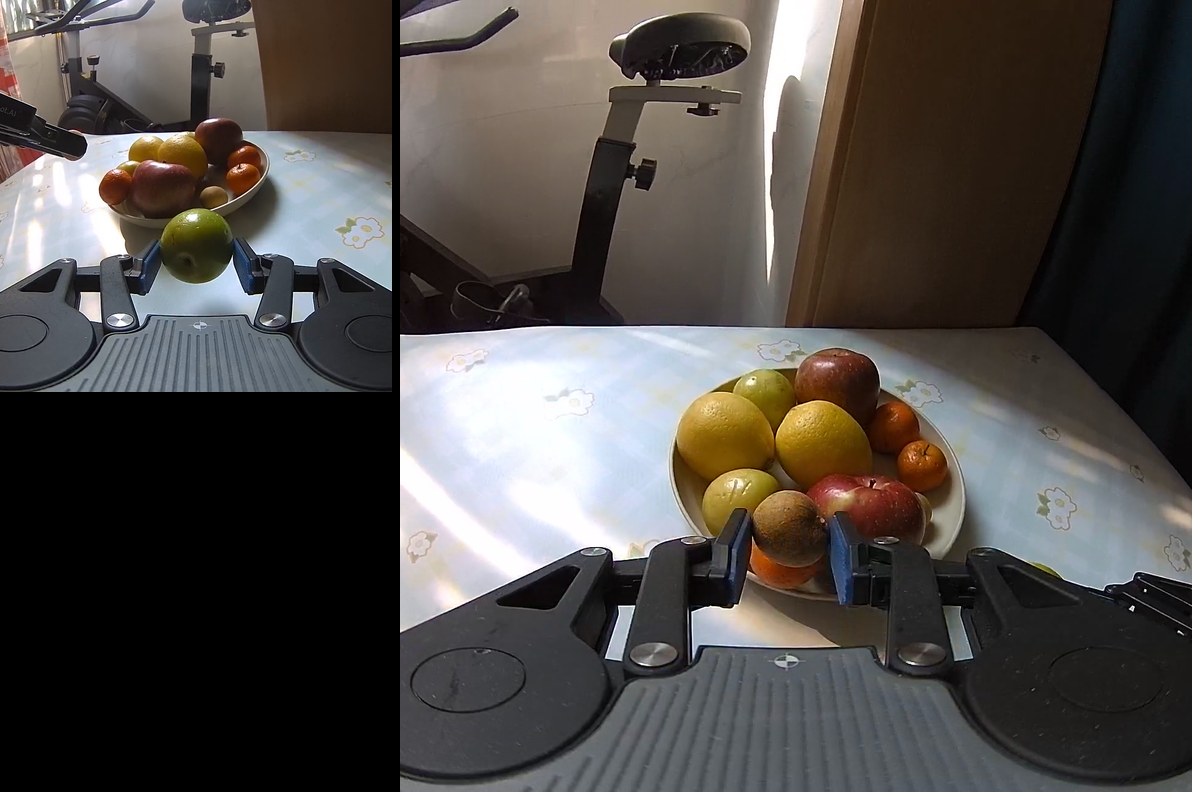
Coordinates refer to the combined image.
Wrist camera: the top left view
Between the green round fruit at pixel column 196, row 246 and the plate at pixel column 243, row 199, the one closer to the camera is the green round fruit.
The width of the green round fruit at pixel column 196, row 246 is four centimetres.
